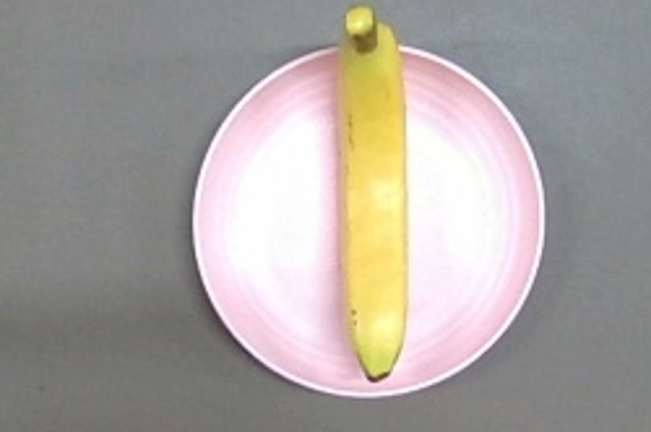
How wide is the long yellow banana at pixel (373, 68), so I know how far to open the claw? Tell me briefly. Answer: Approximately 3.4 centimeters.
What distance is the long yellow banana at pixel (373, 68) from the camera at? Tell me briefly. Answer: I'd say 50.1 centimeters.
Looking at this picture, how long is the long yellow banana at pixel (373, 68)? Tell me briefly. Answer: Roughly 19.1 centimeters at its longest.
